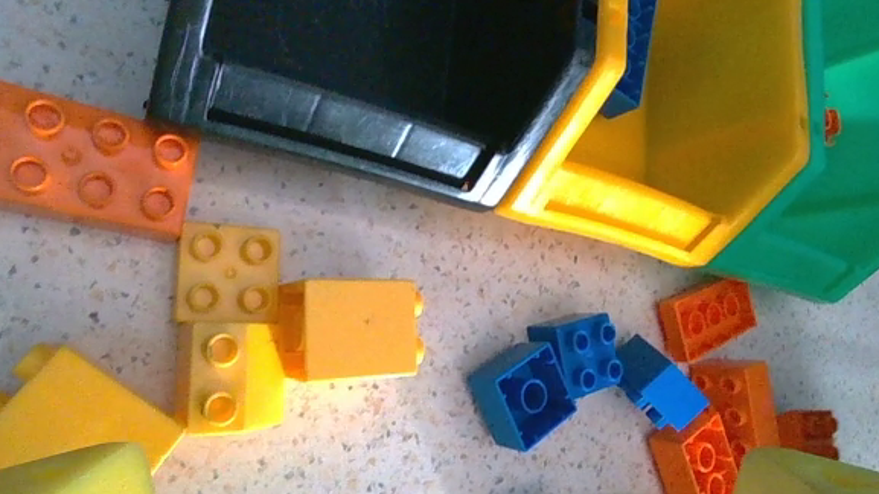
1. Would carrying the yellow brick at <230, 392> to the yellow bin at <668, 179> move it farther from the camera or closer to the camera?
farther
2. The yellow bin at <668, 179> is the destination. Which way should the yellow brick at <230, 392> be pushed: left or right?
right
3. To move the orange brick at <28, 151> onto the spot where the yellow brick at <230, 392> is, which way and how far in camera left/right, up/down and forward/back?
right 51 mm, down 66 mm, forward 11 mm
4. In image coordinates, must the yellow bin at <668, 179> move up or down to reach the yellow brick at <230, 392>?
down
